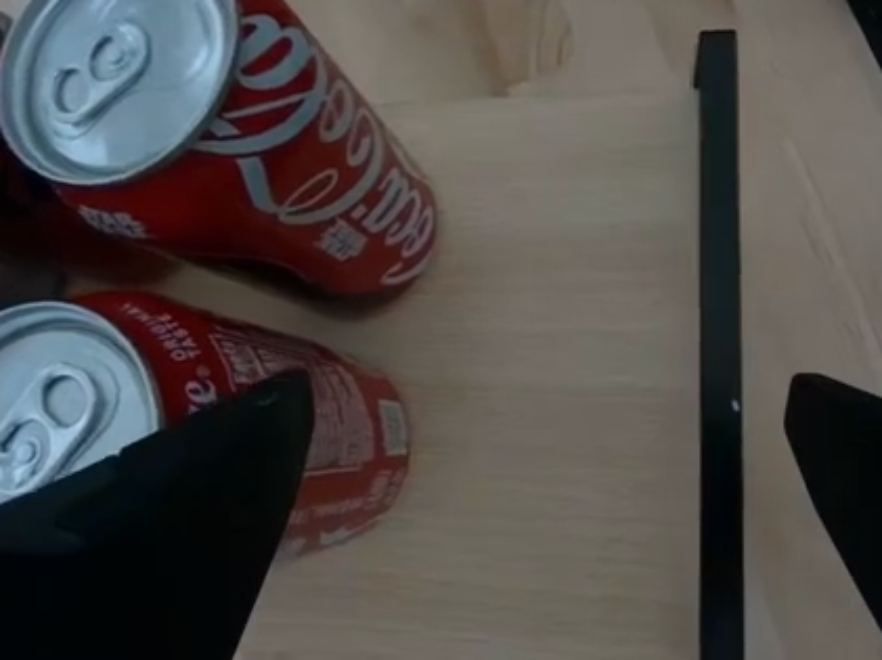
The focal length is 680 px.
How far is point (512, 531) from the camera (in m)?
0.215
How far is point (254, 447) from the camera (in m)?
0.086
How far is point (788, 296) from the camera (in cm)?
35.2
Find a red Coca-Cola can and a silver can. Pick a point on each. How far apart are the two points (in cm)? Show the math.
Red Coca-Cola can: at (185, 114), depth ~ 12.4 cm
Silver can: at (36, 401), depth ~ 11.6 cm
Offset in the image plane ~ 5.6 cm
Depth offset = 12.4 - 11.6 = 0.8 cm
Distance = sqrt(offset in the image plane**2 + depth offset**2) = sqrt(5.6**2 + 0.8**2) = 5.7 cm
